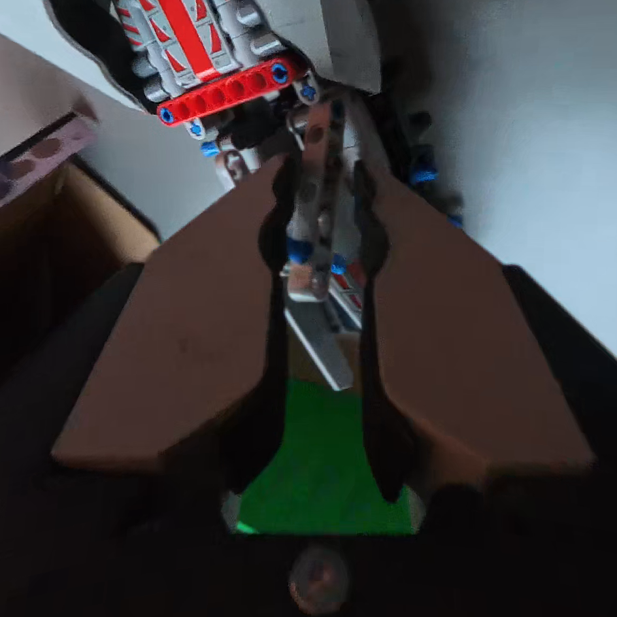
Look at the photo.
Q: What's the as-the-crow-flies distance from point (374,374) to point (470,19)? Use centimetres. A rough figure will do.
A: 14
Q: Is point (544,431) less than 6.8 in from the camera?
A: yes
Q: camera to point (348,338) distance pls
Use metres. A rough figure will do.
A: 0.32
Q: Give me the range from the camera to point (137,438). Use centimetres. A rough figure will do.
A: 7
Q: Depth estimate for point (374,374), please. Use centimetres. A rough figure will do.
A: 8
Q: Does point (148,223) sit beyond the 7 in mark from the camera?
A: yes
